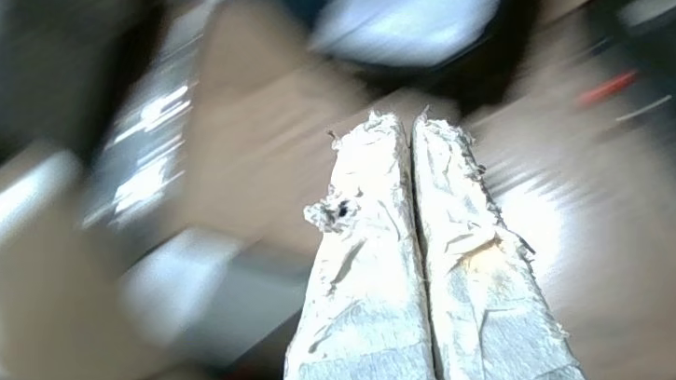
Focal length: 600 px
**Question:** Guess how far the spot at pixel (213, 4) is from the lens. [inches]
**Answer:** 42.2 in

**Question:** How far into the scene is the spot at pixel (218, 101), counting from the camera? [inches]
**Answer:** 40.0 in

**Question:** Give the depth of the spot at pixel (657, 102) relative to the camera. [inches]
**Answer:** 23.5 in

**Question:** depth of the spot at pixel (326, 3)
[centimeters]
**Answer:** 87.6 cm

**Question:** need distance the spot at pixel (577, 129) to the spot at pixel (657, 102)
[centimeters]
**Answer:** 17.1 cm

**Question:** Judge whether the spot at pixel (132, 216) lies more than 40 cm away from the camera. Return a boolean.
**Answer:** True

